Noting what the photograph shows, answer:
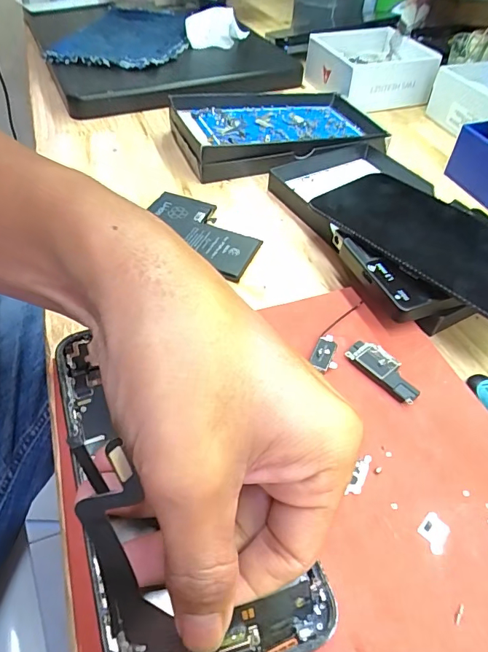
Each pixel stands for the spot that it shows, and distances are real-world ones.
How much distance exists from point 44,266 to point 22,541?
429 mm

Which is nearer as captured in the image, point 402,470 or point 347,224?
point 402,470

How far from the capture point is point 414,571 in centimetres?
16.4

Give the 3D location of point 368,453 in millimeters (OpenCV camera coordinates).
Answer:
(56, 57, 194)

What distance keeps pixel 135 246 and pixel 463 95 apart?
0.384 m

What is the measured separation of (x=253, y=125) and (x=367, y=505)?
32.2 cm

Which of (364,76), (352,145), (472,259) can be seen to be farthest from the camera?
(364,76)

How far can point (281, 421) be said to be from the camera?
0.406 ft

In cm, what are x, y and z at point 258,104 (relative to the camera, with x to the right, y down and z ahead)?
(1.3, -20.5, 40.1)

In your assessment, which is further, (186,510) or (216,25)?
(216,25)

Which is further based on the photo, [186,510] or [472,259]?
[472,259]

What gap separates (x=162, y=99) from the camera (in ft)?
1.355

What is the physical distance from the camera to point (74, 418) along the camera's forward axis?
0.632ft

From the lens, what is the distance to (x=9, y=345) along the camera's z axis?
40.7 cm

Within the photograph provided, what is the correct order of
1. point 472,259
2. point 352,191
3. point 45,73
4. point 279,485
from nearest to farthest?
point 279,485, point 472,259, point 352,191, point 45,73

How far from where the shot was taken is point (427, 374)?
22.3 centimetres

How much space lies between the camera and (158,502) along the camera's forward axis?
115mm

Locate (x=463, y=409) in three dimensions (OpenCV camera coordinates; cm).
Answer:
(10.7, 4.0, 21.0)

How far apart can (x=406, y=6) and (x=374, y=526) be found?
587mm

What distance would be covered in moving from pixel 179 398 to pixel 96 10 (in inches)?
23.86

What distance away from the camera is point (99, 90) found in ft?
1.358

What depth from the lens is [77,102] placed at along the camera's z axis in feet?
1.351

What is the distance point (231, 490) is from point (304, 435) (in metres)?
0.026
